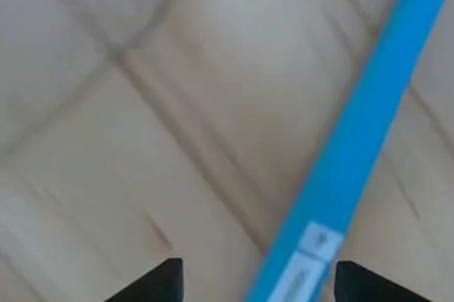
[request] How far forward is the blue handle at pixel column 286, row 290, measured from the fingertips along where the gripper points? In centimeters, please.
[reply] 2.0 cm
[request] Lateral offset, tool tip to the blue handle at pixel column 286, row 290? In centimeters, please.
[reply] 1.1 cm right
